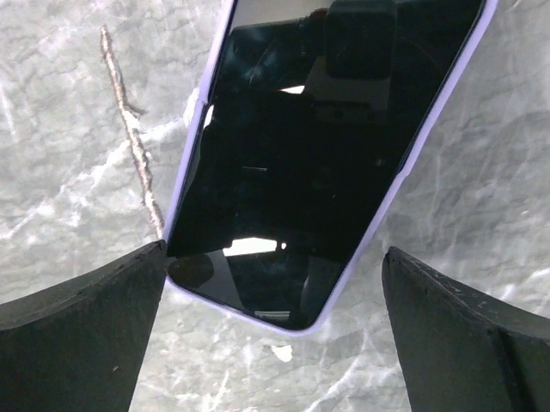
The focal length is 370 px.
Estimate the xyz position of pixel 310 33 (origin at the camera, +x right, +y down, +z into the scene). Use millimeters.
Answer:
(11, -55, 118)

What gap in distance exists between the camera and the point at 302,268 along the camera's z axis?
0.483ft

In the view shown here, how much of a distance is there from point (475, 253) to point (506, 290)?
0.02 meters

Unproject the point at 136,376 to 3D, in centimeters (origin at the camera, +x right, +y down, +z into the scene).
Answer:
(-4.6, 5.7, 12.4)

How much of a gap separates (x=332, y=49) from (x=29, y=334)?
110mm

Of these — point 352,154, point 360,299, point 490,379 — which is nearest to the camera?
point 490,379

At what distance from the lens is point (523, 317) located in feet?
0.25

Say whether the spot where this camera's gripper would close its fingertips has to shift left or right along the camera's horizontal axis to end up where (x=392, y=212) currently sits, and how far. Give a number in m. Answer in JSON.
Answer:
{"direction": "right", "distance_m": 0.046}

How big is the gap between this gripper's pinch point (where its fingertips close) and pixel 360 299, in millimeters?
46

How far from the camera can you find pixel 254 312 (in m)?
0.16

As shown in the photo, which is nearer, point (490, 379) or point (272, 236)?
point (490, 379)

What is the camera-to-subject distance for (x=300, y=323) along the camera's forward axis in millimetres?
157

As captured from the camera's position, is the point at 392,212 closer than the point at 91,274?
No

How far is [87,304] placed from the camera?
0.09 m

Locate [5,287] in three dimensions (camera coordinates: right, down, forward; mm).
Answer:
(-140, 42, 195)

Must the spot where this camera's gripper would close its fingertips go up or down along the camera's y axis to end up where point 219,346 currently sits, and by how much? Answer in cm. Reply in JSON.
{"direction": "down", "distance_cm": 5.2}

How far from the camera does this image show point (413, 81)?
0.381 ft

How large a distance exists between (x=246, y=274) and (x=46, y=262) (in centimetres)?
10.5

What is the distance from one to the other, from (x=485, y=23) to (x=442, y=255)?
0.08m

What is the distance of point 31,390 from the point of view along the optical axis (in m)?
0.07

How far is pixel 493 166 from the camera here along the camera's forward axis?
13.0cm

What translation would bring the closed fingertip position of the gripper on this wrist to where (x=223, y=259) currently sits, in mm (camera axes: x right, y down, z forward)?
(-20, 3, 2)

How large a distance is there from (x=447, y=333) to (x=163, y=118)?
0.12m

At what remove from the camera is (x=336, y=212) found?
0.448 feet

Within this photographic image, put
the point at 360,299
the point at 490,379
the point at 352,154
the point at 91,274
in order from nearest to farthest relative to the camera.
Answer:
the point at 490,379, the point at 91,274, the point at 352,154, the point at 360,299

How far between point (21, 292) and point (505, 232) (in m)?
0.23
